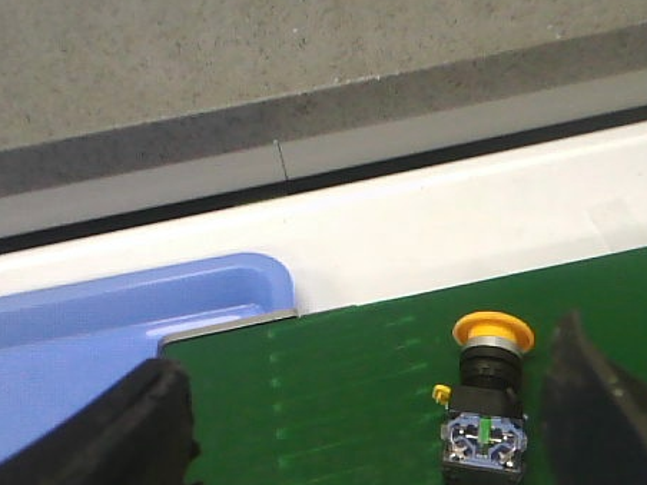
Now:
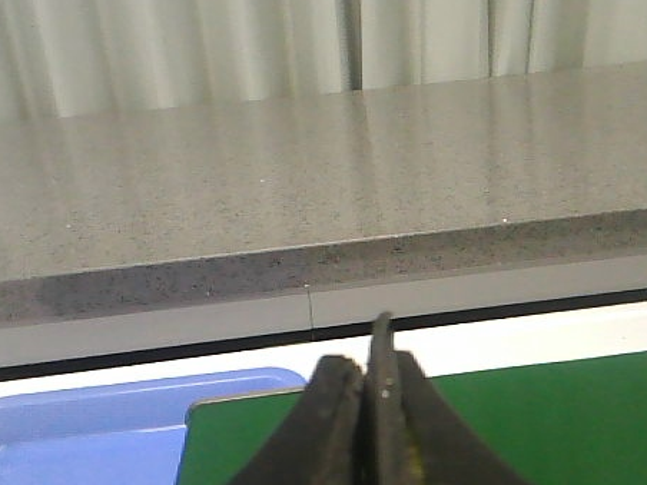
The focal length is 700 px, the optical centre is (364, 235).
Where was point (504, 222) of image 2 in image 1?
[510, 48]
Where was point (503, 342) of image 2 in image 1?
[504, 187]
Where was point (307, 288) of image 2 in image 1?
[276, 144]
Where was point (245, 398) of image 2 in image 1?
[222, 329]
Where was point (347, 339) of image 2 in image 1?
[328, 191]
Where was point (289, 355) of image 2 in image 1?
[265, 217]
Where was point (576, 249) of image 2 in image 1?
[593, 71]
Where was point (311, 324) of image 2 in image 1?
[285, 176]
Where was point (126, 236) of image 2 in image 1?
[47, 88]
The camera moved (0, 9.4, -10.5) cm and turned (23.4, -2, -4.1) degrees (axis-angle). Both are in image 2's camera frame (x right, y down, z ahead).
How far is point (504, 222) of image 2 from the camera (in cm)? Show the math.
In image 1: (510, 48)
Lens distortion: small
Without the rotation = (510, 48) rotated by (-23.4, 2, 4.1) degrees = (535, 350)
Shift in y = 350 - 222 = 128 px
Pixels from centre = 350 - 235 = 115 px
Depth = (focal length · move down - pixels from centre · move ahead) / shift = (700 · 9.4 - 115 · (-10.5)) / 128 = (6580 - (-1207.5)) / 128 = 7787.5 / 128 = 60.8 cm
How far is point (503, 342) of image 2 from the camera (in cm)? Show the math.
In image 1: (504, 187)
Lens distortion: small
Without the rotation = (504, 187) rotated by (-23.4, 2, 4.1) degrees = (532, 495)
Shift in y = 495 - 342 = 153 px
Pixels from centre = 495 - 235 = 260 px
Depth = (focal length · move down - pixels from centre · move ahead) / shift = (700 · 9.4 - 260 · (-10.5)) / 153 = (6580 - (-2730)) / 153 = 9310 / 153 = 60.8 cm
